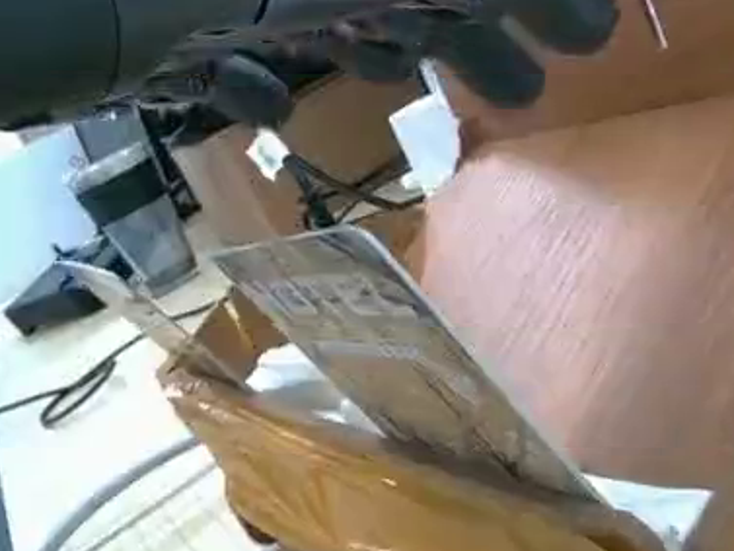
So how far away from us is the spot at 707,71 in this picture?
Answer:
The camera is 24.2 centimeters from the spot at 707,71.
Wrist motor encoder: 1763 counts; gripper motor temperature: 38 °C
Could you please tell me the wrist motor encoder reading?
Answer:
1763 counts
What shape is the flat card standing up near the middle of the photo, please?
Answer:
It is a rectangle with rounded corners.
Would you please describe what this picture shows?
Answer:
A dark gripper reaches in above a card sticking up from a shiny brown wrapped container, with a wood-grain surface on the right and a cup and black cables on the left.
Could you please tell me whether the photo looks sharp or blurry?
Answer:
The photo looks rather soft and blurry, with little fine detail.
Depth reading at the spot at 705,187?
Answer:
Maybe 22.1 centimeters.
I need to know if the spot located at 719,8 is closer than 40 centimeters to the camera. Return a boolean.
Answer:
True
